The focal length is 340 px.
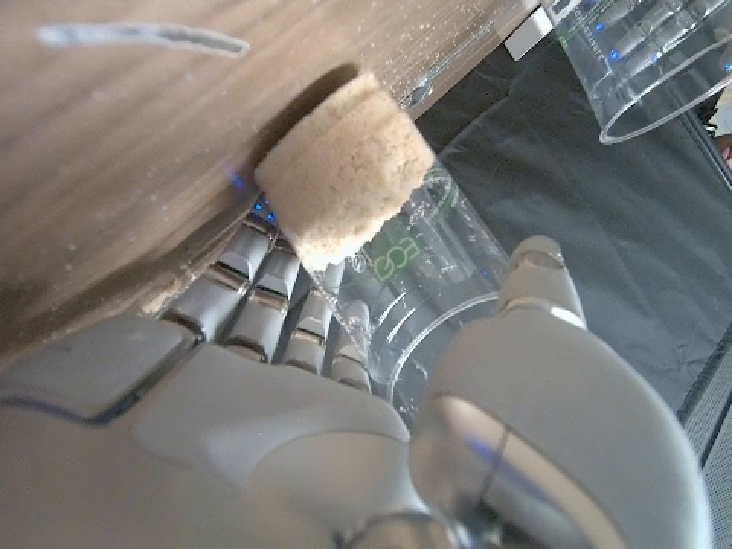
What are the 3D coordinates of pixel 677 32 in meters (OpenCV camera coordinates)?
(0.193, -0.139, 0.232)

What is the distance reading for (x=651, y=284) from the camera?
84.8 centimetres

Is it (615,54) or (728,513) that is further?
(728,513)

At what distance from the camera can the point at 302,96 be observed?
0.384 feet

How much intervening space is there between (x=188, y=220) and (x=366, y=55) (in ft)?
0.300

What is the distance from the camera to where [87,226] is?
76 mm

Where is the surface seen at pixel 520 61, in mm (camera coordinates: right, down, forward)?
(340, -437, 798)

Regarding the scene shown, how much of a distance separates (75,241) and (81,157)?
0.098 ft

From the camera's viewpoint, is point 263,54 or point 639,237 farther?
point 639,237

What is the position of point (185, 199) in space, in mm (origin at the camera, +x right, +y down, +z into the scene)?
(-59, -23, 107)

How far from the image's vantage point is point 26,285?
0.245 feet

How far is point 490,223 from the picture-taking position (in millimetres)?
698

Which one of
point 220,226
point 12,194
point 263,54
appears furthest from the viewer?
point 220,226

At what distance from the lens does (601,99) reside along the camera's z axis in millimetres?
264

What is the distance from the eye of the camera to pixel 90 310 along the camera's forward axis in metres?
0.122

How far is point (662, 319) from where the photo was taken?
851 mm

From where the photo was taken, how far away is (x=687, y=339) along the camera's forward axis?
87.5cm

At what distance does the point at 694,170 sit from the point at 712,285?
27.8 cm

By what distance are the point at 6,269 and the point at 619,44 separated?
34.0 cm

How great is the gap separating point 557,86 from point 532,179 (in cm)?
23.7

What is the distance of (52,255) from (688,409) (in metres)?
1.182

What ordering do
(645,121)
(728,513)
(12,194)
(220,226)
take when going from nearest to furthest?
(12,194) < (220,226) < (645,121) < (728,513)

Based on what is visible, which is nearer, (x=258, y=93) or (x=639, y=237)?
(x=258, y=93)
